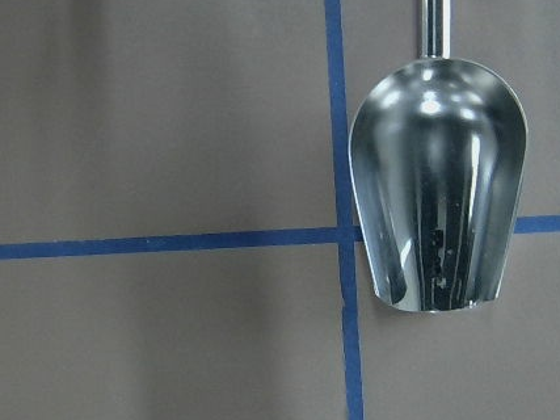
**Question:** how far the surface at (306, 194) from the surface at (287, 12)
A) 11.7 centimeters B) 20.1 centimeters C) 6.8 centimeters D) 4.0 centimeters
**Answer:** A

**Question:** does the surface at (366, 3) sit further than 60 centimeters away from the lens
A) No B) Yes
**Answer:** A

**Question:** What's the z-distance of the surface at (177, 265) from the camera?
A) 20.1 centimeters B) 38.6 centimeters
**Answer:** B

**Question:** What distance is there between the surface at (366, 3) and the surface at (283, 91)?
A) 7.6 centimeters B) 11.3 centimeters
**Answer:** A

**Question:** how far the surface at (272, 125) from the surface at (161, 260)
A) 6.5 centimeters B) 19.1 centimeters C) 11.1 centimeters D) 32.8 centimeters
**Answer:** C

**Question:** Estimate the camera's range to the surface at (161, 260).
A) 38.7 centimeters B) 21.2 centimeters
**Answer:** A

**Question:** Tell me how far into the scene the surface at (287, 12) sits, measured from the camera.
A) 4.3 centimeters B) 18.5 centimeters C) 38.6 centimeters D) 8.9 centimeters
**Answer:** C

